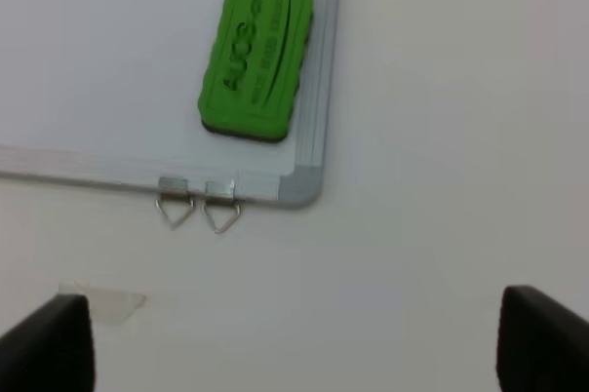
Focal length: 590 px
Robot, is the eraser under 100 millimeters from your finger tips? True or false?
false
